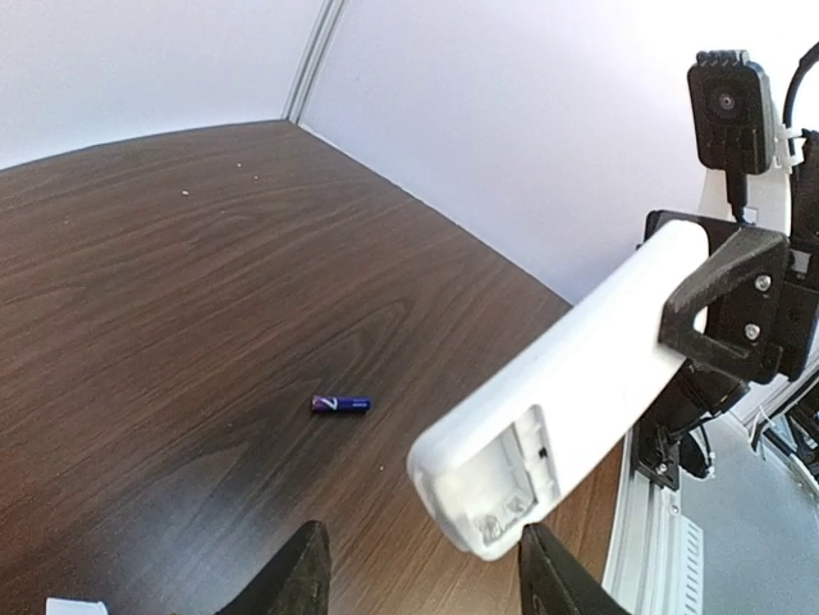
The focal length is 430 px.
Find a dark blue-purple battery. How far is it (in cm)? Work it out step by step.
Position in the image: (323, 404)
Endpoints: (311, 404), (370, 404)
Apparent size = 370 − 311 = 59 px
Real size ≈ 4.3 cm
Depth = focal length × real size ÷ apparent size = 430 × 4.3 ÷ 59 = 31.3 cm
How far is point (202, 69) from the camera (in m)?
0.505
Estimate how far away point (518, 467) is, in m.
0.112
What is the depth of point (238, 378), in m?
0.281
